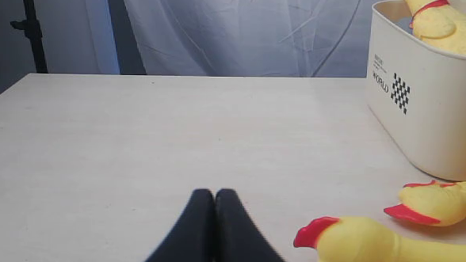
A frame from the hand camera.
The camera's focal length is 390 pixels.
Distance from the fingertips to the gripped rubber chicken at pixel <357, 248>: 217 mm.
